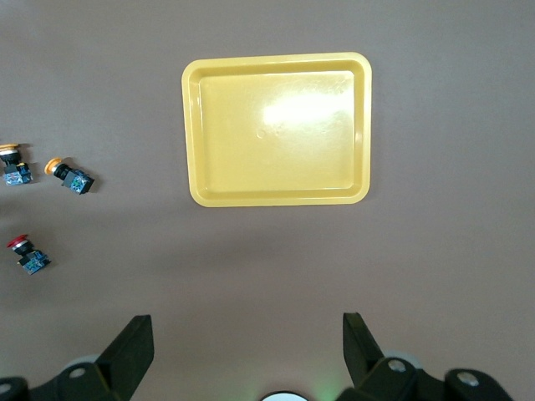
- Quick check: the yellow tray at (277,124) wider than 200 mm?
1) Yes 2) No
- 1
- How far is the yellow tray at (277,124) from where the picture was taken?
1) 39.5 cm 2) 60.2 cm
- 2
